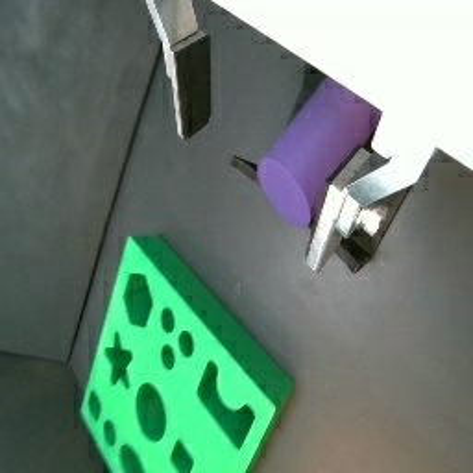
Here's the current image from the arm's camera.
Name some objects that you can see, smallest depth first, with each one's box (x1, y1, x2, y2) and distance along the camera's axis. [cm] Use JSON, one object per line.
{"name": "purple cylinder", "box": [259, 78, 381, 227], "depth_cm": 20.0}
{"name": "green shape sorter board", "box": [81, 236, 294, 473], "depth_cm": 32.0}

